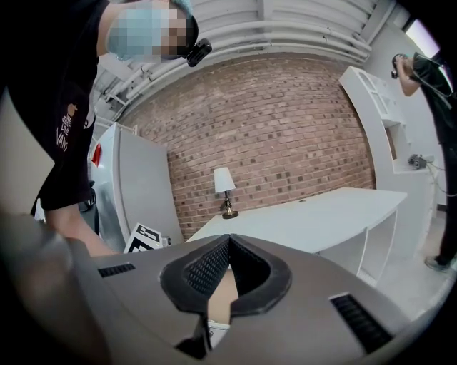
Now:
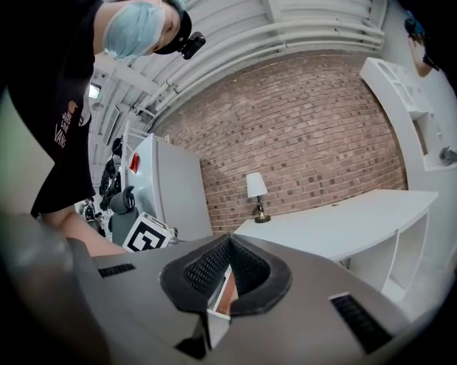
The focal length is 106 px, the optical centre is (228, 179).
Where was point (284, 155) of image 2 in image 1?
[254, 150]
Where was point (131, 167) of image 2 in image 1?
[93, 160]
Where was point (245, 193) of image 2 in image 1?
[213, 188]
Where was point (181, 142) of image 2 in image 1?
[149, 133]
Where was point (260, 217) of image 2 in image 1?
[228, 212]
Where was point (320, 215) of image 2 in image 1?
[286, 211]
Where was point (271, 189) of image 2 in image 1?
[239, 184]
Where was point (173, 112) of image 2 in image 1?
[145, 100]
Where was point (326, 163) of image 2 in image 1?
[295, 161]
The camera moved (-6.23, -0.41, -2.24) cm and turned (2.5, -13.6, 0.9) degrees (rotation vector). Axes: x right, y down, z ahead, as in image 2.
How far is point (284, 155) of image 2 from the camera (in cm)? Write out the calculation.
Match in image 1: (254, 150)
Lens distortion: small
With the camera's turn undone = (254, 150) rotated by (-2.5, 13.6, -0.9) degrees = (282, 152)
Shift in y = 152 − 155 = -3 px, too small to triangulate
Estimated depth ≈ 86.3 cm
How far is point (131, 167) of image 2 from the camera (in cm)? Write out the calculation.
Match in image 1: (93, 160)
Lens distortion: too large to triangulate
Estimated depth ≈ 71.7 cm
